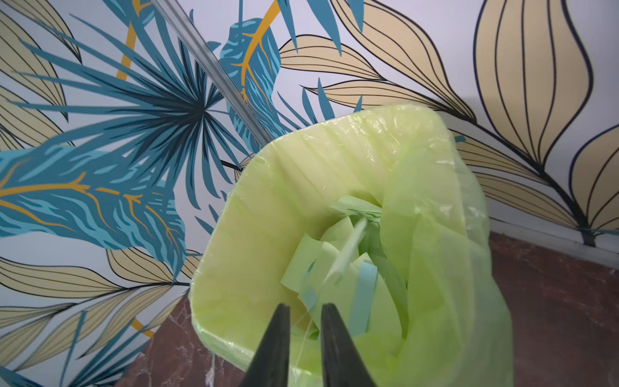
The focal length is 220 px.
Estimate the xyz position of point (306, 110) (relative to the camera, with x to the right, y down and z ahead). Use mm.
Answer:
(4, -157, 461)

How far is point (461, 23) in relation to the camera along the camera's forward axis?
0.211m

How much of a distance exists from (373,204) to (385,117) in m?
0.116

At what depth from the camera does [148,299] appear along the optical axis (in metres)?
0.577

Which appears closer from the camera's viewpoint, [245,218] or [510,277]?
[245,218]

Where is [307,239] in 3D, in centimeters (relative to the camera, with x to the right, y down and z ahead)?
(0.4, 6.6, 31.5)

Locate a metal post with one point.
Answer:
[214, 70]

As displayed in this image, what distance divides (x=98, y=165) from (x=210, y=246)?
1.381 ft

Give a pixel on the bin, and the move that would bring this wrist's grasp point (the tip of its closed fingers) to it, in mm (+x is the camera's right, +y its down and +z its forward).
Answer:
(234, 254), offset (-73, 12, 130)

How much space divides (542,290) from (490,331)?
0.297 meters

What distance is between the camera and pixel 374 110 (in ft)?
0.697

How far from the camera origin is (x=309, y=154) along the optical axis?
0.276 meters

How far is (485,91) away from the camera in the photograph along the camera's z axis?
0.788 feet

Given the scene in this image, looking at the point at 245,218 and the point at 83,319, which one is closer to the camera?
the point at 245,218

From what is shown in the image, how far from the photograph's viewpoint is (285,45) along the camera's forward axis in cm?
36.4

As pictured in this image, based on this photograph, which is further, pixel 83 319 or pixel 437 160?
pixel 83 319

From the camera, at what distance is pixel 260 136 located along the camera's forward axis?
0.662m

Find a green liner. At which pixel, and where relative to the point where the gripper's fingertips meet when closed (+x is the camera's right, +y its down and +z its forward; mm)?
(445, 234), offset (74, -29, 19)

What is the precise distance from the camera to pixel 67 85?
0.394 metres

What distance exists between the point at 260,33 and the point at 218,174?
1.211 ft
